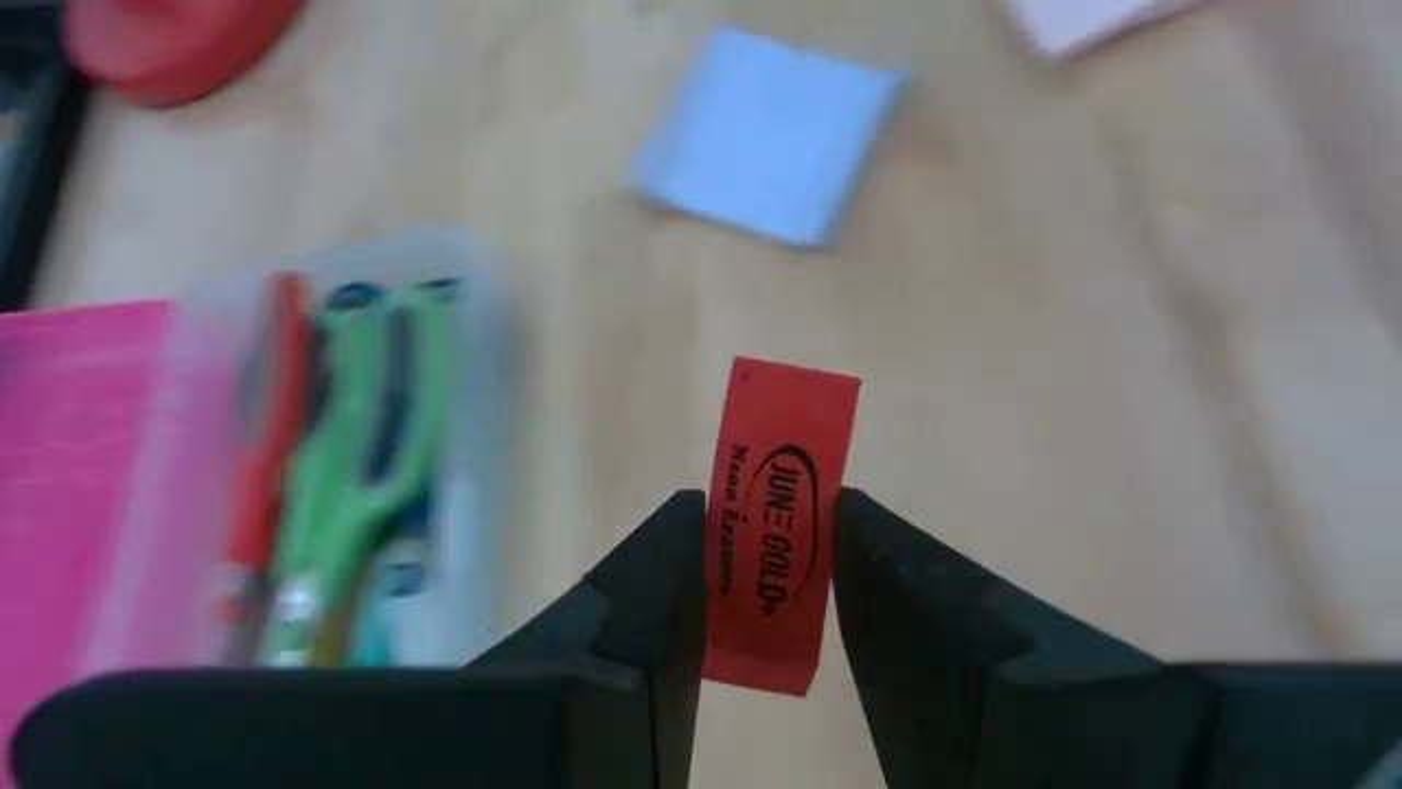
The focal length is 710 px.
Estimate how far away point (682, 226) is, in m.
0.260
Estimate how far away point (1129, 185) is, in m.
0.218
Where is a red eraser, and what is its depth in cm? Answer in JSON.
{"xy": [776, 474], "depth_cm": 10.1}
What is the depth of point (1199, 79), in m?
0.223
